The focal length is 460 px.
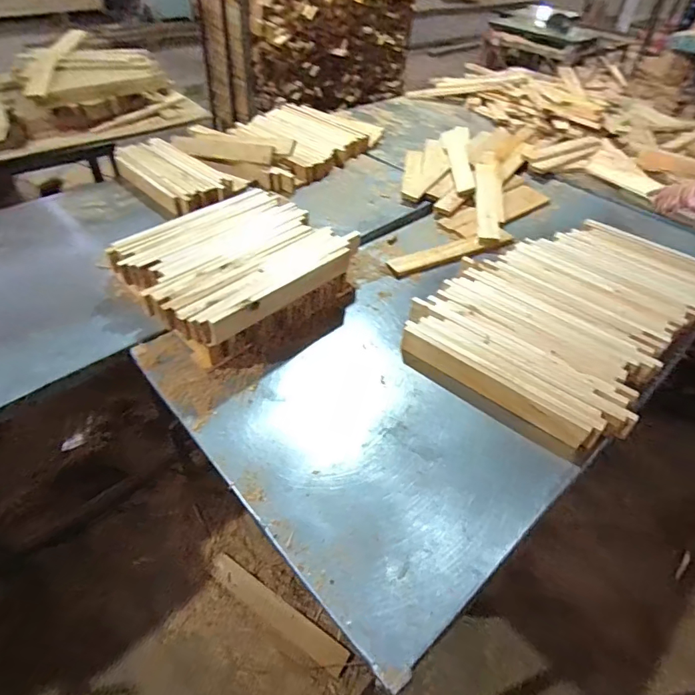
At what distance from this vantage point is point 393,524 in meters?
0.867

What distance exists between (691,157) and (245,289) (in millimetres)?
2216

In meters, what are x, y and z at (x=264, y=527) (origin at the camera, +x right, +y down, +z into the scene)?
(-0.155, 0.335, 0.842)

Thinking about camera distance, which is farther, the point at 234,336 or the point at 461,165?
the point at 461,165

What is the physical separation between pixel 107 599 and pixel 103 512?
0.259 m

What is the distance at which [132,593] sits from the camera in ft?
4.551

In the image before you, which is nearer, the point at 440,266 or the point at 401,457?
the point at 401,457

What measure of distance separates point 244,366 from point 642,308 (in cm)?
109.3

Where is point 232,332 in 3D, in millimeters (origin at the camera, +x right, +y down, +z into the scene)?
(-269, -35, 1054)

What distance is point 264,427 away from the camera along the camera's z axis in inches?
39.10

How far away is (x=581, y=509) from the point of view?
1742mm

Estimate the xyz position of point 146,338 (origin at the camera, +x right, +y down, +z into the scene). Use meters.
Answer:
(-0.502, -0.023, 1.124)

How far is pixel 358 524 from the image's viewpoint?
860 mm

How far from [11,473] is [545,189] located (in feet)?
7.304

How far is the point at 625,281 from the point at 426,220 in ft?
2.188

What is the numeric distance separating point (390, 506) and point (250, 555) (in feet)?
2.318

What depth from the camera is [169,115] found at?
219.3 cm

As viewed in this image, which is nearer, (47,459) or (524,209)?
(47,459)

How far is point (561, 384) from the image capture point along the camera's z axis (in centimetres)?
105.1

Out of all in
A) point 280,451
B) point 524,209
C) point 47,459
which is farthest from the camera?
point 524,209

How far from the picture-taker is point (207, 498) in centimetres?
152.7

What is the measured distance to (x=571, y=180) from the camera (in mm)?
1987

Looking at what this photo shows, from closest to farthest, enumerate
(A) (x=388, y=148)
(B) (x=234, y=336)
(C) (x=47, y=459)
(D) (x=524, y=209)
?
(B) (x=234, y=336)
(C) (x=47, y=459)
(D) (x=524, y=209)
(A) (x=388, y=148)
